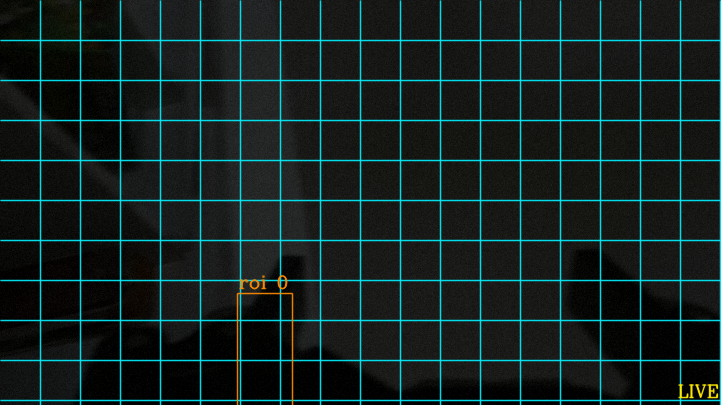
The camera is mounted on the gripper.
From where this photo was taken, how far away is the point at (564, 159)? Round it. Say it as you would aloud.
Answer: Twenty-eight inches
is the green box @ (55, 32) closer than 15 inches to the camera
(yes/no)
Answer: No
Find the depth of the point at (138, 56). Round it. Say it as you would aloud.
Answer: Twenty-seven inches
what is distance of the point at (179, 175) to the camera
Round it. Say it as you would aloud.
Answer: Twenty-nine inches
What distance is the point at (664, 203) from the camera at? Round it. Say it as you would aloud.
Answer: Twenty-six inches
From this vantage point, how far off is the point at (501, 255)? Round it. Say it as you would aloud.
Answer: Twenty-six inches
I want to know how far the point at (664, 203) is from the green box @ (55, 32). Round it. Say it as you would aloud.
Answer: Thirty inches
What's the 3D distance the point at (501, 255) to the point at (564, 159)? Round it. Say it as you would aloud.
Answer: Seven inches
